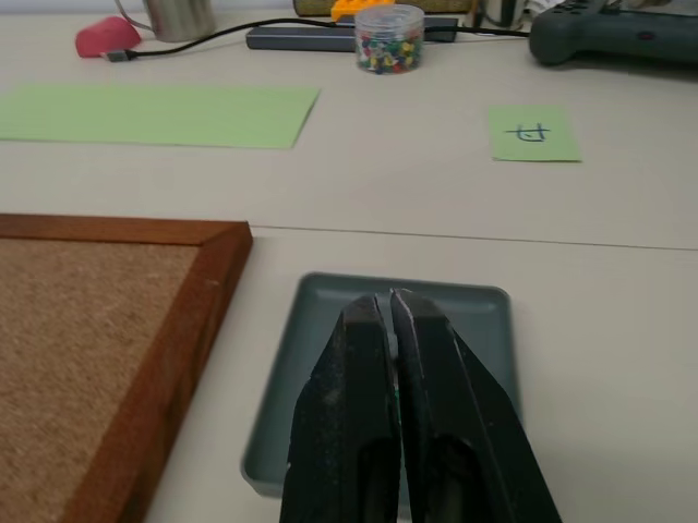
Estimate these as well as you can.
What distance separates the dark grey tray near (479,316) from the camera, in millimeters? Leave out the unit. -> 180
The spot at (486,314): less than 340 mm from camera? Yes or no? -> yes
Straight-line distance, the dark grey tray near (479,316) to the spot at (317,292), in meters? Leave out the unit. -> 0.071
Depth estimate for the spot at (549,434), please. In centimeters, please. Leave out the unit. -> 14.9
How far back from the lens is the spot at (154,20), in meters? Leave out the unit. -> 0.463
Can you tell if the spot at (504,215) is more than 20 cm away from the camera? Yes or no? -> yes
